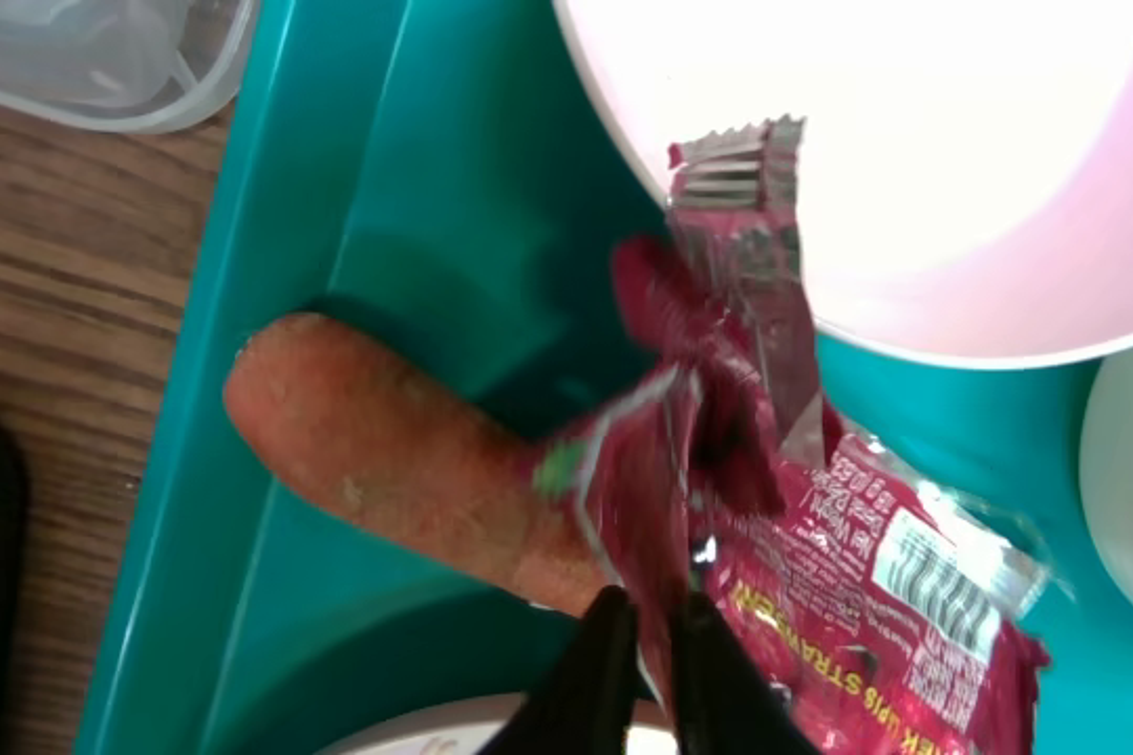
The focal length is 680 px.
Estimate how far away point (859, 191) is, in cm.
12.6
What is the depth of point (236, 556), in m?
0.132
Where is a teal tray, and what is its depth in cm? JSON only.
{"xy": [429, 191], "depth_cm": 12.4}
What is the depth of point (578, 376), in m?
0.133
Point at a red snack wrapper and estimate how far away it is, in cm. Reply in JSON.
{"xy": [867, 590], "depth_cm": 12.5}
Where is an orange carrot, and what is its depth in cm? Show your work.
Location: (364, 433)
Opposite edges: (379, 533), (465, 403)
Size in the image = sqrt((465 - 379)^2 + (533 - 403)^2) = 156 px
Physical size: about 2.5 cm
Depth = focal length * physical size / size in the image = 680 * 2.5 / 156 = 10.9 cm
